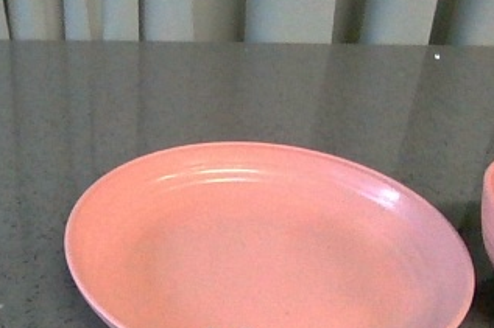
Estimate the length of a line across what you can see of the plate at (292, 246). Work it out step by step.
Actual size ≈ 18.6 cm
Edge pixels: (66, 228), (471, 299)
Size in the image = √((471 - 66)² + (299 - 228)²) = 411 px
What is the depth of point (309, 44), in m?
0.679
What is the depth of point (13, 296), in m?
0.305
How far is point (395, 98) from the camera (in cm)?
55.0
